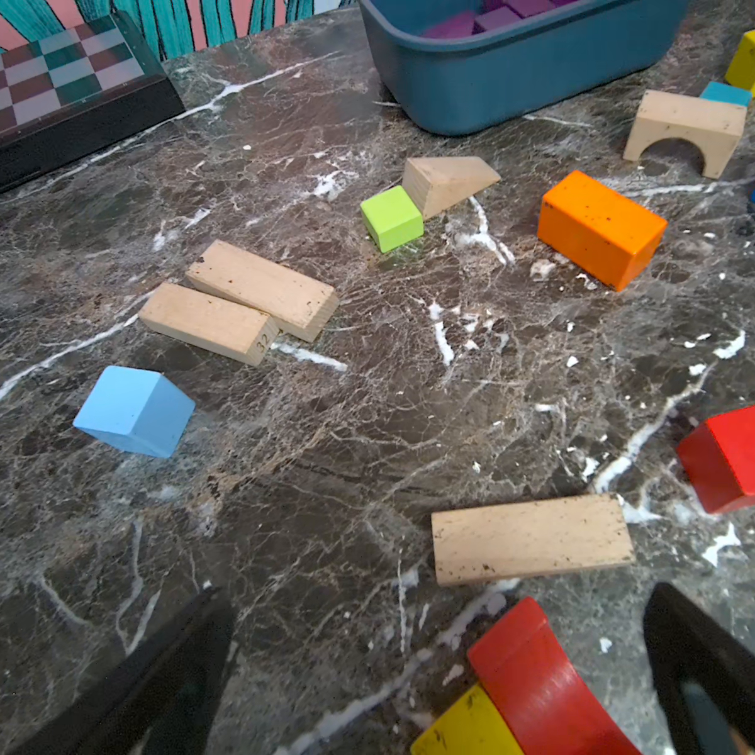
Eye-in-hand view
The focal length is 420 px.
Suppose a pointer is wrongly resting on the light blue block at (138,410) instead of the plain wooden bar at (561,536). To fix it, should it slide right or left in the picture? Answer: right
Placing a thin print of this photo face down on a lightbox and looking down through the paper, which side would the plain wooden bar appear on: right or left? Answer: left
To approach the light blue block at (138,410), should a gripper at the image's centre head right or left in the picture? Answer: left
